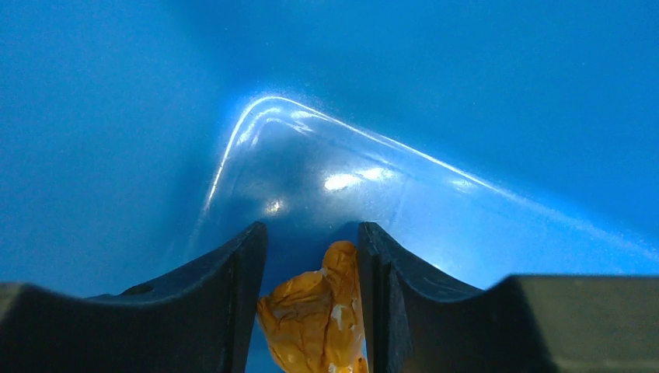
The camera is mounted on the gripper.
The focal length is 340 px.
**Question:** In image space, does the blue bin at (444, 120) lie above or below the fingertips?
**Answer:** above

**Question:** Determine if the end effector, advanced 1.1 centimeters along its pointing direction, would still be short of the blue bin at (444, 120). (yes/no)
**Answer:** yes

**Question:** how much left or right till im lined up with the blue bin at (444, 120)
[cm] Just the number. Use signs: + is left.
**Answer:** -5.5

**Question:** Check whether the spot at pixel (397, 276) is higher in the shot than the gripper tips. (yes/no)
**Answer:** no

